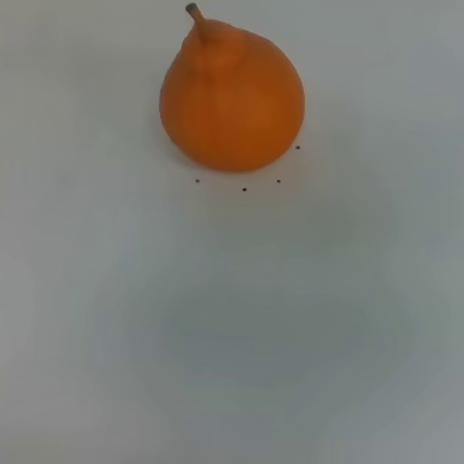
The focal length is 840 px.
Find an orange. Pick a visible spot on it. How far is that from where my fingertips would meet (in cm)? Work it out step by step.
Where the fingertips would meet: at (304, 459), depth ≈ 12.0 cm
Orange: at (232, 96), depth ≈ 45.1 cm
Ahead = object depth − fingertip depth = 45.1 − 12.0 = 33.1 cm
Right of the fingertips ≈ -2.5 cm
Down from the fingertips ≈ -10.8 cm
Total distance = √(ahead² + right² + down²) = √(33.1² + (-2.5)² + (-10.8)²) = 34.9 cm
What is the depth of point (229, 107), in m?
0.45
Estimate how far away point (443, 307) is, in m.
0.44
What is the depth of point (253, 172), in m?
0.50
